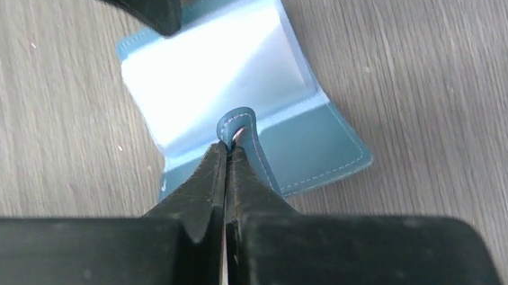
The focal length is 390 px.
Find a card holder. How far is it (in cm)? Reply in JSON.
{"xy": [230, 68], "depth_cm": 21.4}
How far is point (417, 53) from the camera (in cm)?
22.6
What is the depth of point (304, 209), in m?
0.23
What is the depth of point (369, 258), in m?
0.03
